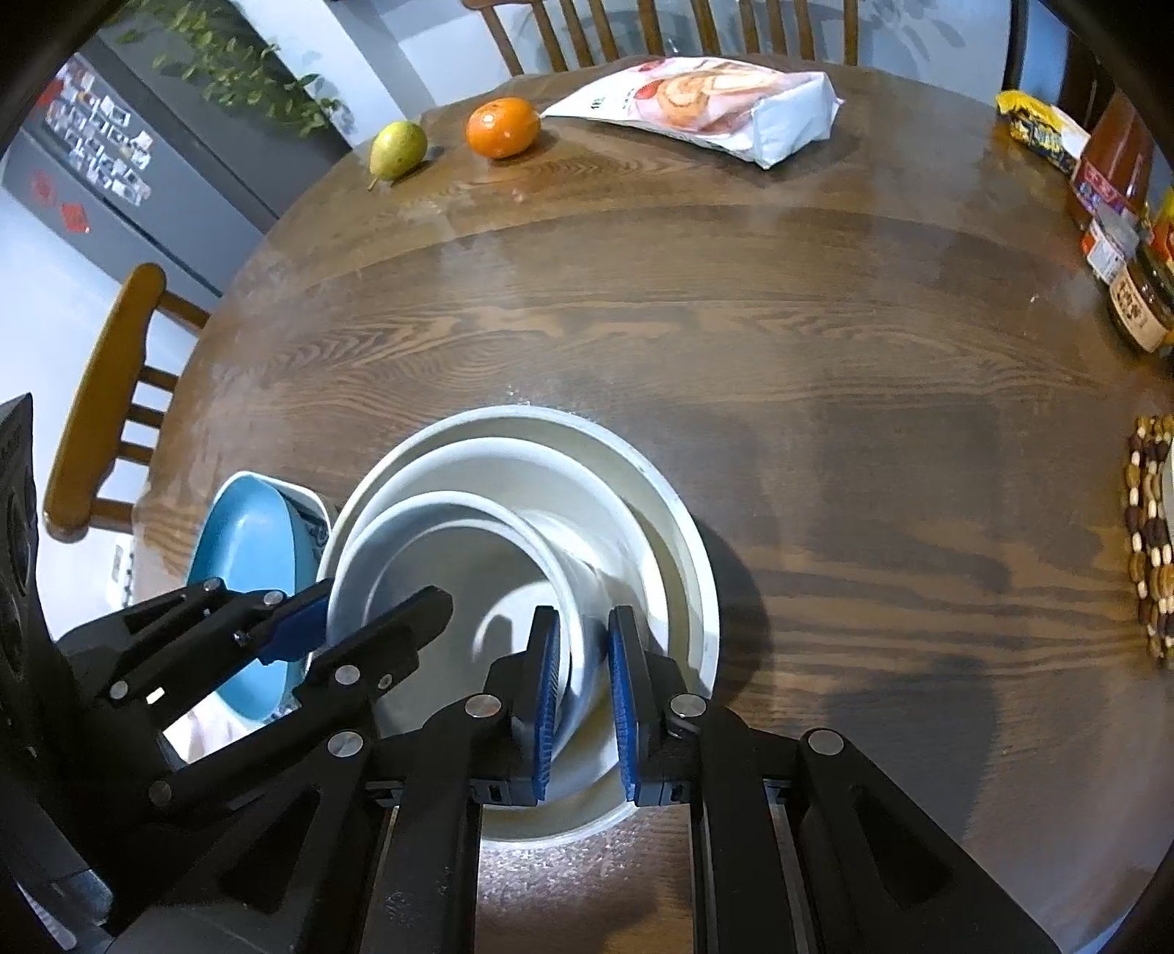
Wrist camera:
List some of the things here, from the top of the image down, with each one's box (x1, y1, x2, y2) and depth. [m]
orange fruit: [466, 97, 540, 159]; 0.258 m
green pear: [369, 120, 428, 187]; 0.300 m
blue plastic bowl: [188, 476, 317, 722]; 0.231 m

